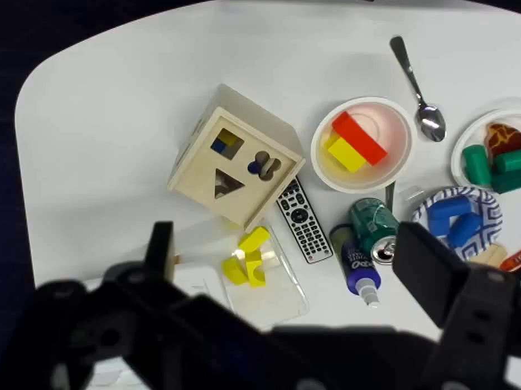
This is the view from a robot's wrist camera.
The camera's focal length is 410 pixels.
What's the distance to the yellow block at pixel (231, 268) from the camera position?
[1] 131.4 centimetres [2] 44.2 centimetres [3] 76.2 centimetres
[3] 76.2 centimetres
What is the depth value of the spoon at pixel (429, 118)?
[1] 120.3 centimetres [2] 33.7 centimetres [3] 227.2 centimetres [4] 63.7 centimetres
[4] 63.7 centimetres
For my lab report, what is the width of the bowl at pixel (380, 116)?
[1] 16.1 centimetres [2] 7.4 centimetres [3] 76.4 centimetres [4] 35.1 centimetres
[1] 16.1 centimetres
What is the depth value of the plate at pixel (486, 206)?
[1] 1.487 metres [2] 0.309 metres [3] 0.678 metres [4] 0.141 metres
[3] 0.678 metres
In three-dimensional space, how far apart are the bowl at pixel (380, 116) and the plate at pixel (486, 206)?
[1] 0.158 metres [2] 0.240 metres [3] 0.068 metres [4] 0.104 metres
[2] 0.240 metres
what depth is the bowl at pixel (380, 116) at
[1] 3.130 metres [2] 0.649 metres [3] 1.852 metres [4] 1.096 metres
[2] 0.649 metres
